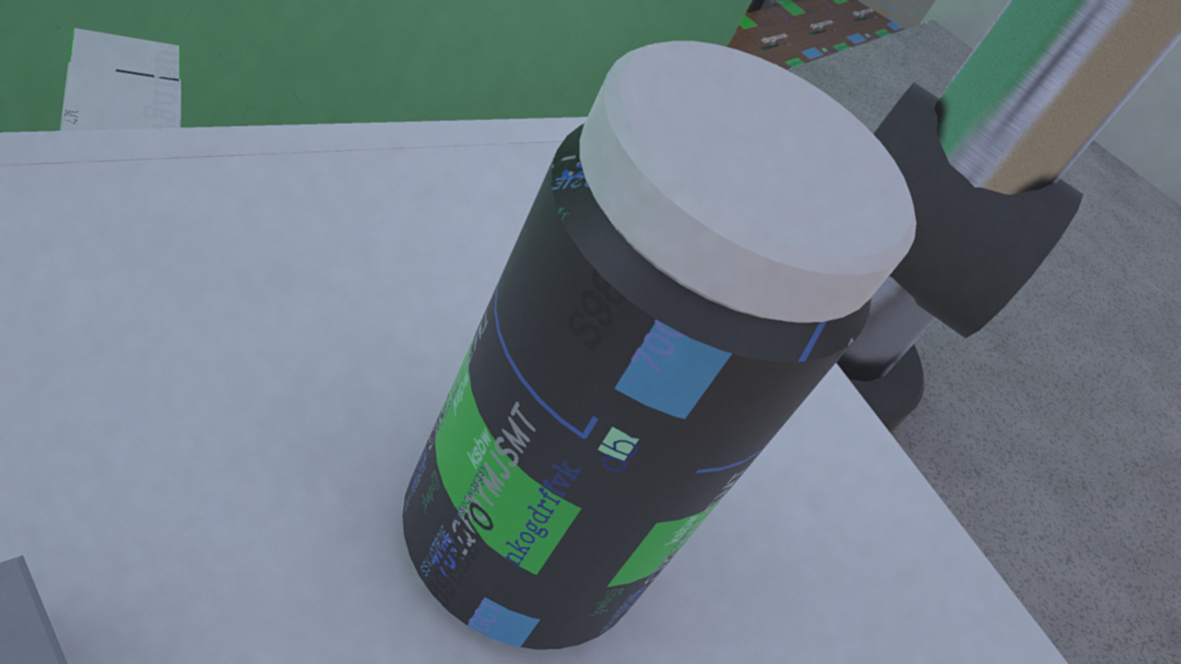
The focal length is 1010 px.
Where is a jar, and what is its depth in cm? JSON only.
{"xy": [649, 337], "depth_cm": 16.1}
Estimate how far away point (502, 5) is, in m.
1.002
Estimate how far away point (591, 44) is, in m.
1.184
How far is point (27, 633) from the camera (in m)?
0.176
